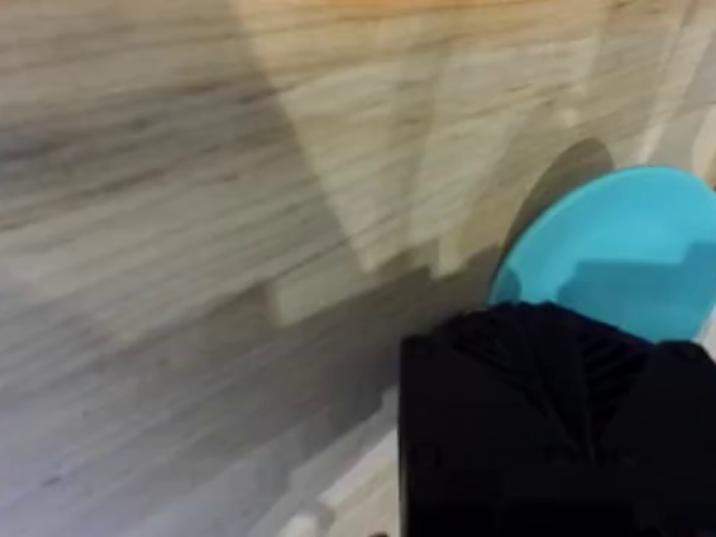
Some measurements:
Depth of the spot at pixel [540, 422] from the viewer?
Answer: 13.5 centimetres.
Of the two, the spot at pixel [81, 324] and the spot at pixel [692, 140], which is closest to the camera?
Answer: The spot at pixel [81, 324].
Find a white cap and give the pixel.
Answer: Not visible.
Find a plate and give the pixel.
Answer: [615, 255]
